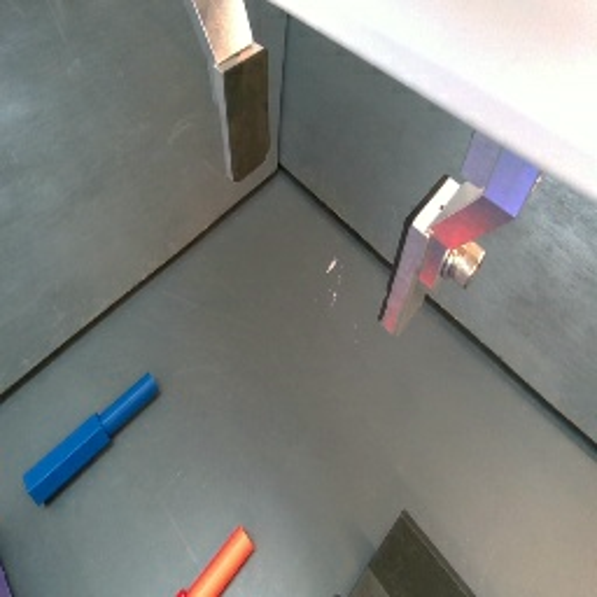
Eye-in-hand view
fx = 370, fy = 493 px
Q1. depth from camera for the red peg near column 218, row 565
(Unit: m) Just the number.
A1. 0.234

Q2. how far is it the slim blue peg near column 96, row 439 to the red peg near column 218, row 565
(Unit: m) Just the number.
A2. 0.118

Q3. what is distance of the spot at pixel column 192, row 495 to the camera
(Unit: m) Just the number.
A3. 0.270

Q4. Estimate the true distance between the spot at pixel column 493, row 528 and the spot at pixel column 451, row 71. (Unit: m) Just the number.
A4. 0.273

